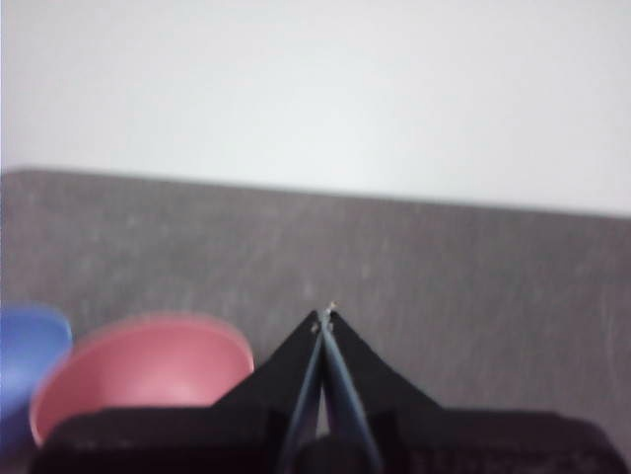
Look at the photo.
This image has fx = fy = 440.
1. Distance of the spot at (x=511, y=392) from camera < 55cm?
Yes.
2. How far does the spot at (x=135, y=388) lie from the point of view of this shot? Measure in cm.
37.8cm.
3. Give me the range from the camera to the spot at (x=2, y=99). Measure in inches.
36.4in.
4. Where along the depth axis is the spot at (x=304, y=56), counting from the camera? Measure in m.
0.755m.
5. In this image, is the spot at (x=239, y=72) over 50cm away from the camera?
Yes.
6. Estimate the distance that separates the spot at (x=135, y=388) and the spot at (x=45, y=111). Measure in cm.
78.1cm.
